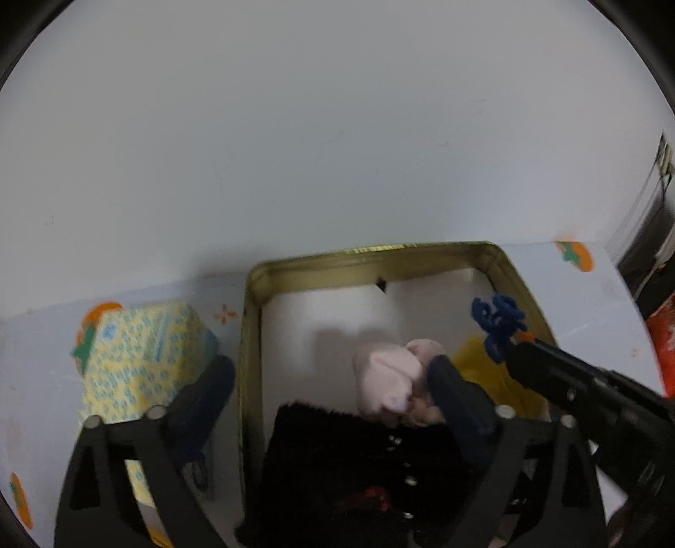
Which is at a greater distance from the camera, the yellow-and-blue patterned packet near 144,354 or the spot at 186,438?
The yellow-and-blue patterned packet near 144,354
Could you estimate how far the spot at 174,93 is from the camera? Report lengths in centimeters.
9.4 centimeters
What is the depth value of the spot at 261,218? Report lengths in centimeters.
18.2 centimeters
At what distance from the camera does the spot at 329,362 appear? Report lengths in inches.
6.6 inches
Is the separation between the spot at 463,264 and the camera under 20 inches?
Yes
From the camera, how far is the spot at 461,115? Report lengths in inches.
5.1 inches
